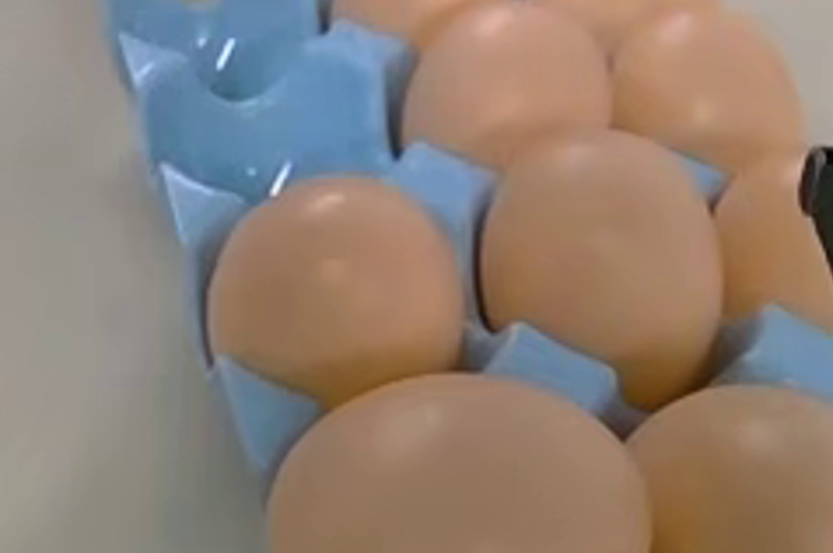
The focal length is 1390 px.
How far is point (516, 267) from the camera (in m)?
0.242
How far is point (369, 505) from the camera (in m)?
0.187
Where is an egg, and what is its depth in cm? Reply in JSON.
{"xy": [460, 533], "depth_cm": 18.1}
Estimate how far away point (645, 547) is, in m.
0.193
